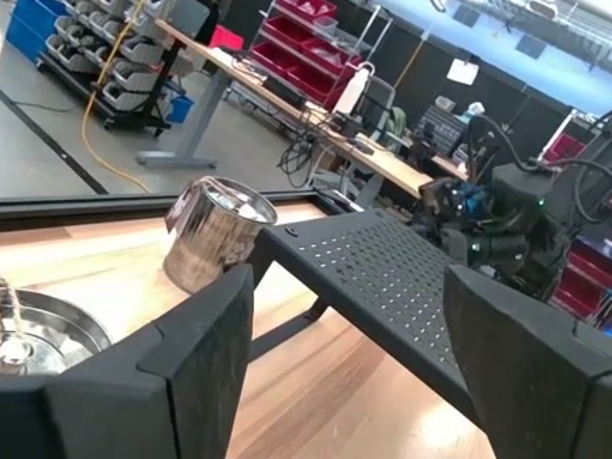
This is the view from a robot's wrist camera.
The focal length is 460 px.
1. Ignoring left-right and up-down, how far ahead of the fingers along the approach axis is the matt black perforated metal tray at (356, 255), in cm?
17.6cm more.
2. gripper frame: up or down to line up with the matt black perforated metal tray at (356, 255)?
You'd move down.
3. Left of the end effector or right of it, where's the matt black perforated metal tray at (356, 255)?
The matt black perforated metal tray at (356, 255)? right.
